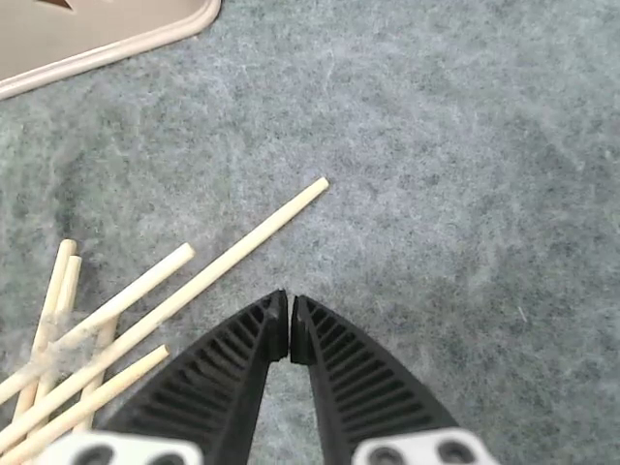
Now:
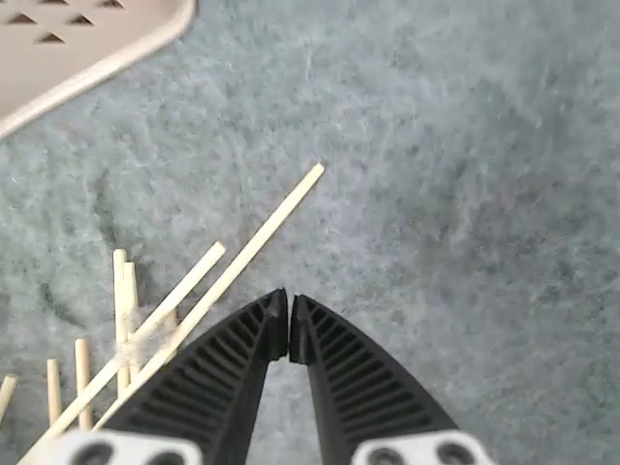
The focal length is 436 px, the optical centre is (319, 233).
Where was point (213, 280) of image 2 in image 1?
[169, 293]
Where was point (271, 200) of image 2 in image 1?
[261, 212]
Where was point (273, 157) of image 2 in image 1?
[272, 166]
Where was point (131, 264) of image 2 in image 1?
[77, 259]
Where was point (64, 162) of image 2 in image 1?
[38, 140]
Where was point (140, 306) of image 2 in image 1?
[74, 311]
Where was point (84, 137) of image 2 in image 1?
[68, 118]
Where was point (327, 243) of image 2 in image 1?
[318, 271]
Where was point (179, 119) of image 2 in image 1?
[177, 113]
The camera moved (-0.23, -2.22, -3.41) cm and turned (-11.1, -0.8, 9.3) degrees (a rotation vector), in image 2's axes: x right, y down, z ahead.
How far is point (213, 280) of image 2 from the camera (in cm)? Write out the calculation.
Match in image 1: (169, 293)
Lens distortion: small
Without the rotation = (169, 293) rotated by (11.1, 0.8, -9.3) degrees = (182, 231)
Disparity in y = 231 - 280 = -49 px
Pixels from centre = 231 - 233 = -2 px
Depth = (focal length * move down - pixels from centre * move ahead) / disparity = (436 * (-2.22) - (-2) * (-3.41)) / (-49) = (-967.92 - 6.82) / (-49) = -974.74 / (-49) = 19.9 cm
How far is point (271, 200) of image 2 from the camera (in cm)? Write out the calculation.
Match in image 1: (261, 212)
Lens distortion: small
Without the rotation = (261, 212) rotated by (11.1, 0.8, -9.3) degrees = (256, 136)
Disparity in y = 136 - 200 = -64 px
Pixels from centre = 136 - 233 = -97 px
Depth = (focal length * move down - pixels from centre * move ahead) / disparity = (436 * (-2.22) - (-97) * (-3.41)) / (-64) = (-967.92 - 330.77) / (-64) = -1298.69 / (-64) = 20.3 cm
